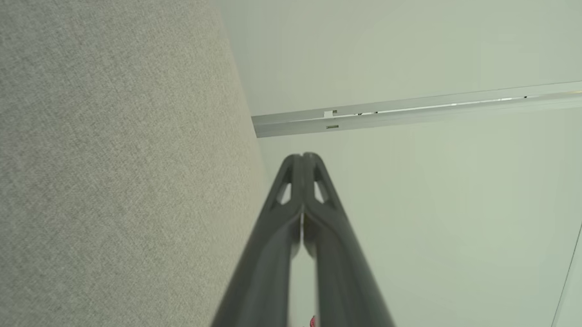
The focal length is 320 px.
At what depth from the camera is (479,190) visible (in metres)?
0.989

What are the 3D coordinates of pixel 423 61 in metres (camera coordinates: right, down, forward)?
(0.327, -0.252, 0.755)

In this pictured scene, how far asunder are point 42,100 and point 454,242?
1.236m

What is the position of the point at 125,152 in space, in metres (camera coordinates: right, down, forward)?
(-0.113, -0.007, 0.215)

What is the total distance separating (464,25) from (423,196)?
0.534 m

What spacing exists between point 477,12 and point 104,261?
82.4 centimetres

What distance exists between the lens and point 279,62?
0.786 meters

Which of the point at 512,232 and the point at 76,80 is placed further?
the point at 512,232

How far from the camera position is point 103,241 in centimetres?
19.7

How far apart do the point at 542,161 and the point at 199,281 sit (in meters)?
1.048

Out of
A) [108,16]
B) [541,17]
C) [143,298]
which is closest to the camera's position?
[108,16]

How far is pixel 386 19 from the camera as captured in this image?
2.301ft

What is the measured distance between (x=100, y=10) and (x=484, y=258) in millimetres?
1350

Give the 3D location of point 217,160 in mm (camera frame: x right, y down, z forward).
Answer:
(-82, -4, 352)

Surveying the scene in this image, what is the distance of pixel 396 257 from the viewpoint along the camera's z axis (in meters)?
1.182

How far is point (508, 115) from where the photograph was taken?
2.753 ft

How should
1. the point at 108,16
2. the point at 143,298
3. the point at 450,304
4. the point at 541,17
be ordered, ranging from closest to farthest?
the point at 108,16
the point at 143,298
the point at 541,17
the point at 450,304

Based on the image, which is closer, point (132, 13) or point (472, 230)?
point (132, 13)

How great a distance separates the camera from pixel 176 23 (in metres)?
0.286

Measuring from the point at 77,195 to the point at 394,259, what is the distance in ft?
3.869

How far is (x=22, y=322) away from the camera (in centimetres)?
15.2

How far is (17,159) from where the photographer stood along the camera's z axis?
0.148 meters

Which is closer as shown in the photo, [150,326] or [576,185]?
[150,326]
